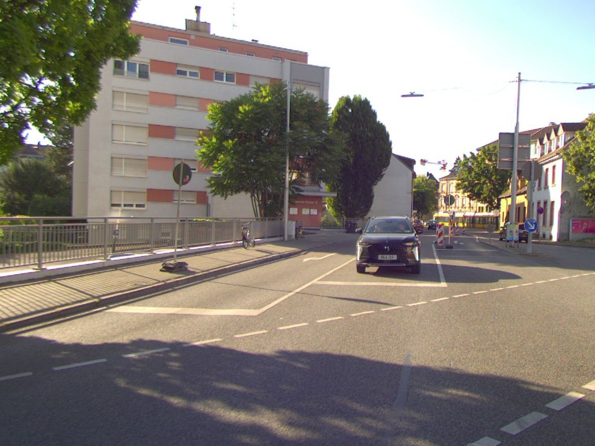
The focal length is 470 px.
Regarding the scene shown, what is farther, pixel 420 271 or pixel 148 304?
pixel 420 271

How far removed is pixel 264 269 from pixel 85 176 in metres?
34.4

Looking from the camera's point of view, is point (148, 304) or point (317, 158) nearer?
point (148, 304)

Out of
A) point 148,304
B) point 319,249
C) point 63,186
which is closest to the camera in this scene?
point 148,304

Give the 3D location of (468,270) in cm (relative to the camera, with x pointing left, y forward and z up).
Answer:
(-500, 1330, -135)

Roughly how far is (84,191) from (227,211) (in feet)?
41.3

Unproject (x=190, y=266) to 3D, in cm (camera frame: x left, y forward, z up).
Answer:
(309, 1395, -122)

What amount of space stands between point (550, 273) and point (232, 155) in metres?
18.4

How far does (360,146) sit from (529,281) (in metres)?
45.5

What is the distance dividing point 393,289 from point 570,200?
33.4m

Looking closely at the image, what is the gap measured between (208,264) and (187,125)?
3122 cm

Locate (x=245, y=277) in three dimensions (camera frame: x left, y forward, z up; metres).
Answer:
(1.35, 12.56, -1.39)

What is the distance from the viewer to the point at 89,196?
40.9 meters

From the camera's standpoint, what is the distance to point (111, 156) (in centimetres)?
4148

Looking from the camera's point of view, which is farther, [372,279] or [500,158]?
[500,158]

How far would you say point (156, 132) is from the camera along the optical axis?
42.4 m

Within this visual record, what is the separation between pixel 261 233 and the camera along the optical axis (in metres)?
25.6

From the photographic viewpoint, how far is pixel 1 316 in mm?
7429

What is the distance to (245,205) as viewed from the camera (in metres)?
43.5

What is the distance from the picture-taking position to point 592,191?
33.4 metres

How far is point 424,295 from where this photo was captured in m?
9.16

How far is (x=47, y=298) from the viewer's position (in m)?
8.80

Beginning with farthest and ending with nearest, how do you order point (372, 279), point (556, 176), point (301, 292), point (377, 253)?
point (556, 176) > point (377, 253) > point (372, 279) > point (301, 292)
